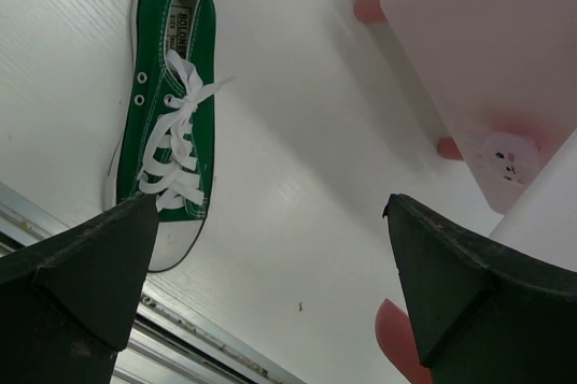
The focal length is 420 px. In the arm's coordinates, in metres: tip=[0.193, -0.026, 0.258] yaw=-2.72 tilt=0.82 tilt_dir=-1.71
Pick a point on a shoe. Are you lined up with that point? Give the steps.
Shoe: at (162, 160)
Spot straight below the gripper: (158, 132)
Gap right in the image ≈ 0.003 m
Gap up in the image ≈ -0.023 m
Image right, in the arm's axes = (cos(yaw), sin(yaw)) = (cos(-2.72), sin(-2.72)) = (-0.912, -0.409)
Image up, in the arm's axes = (-sin(yaw), cos(yaw)) = (0.409, -0.912)
Move = gap right * image right + gap up * image up = 0.003 * (-0.912, -0.409) + (-0.023) * (0.409, -0.912) = (-0.012, 0.020) m
Goal = tip + move = (0.193, -0.026) + (-0.012, 0.020) = (0.181, -0.006) m
Distance to move = sqrt((-0.012)^2 + 0.020^2) = 0.023 m
Lined up (within 0.02 m)? 0.023 >= 0.02, so no
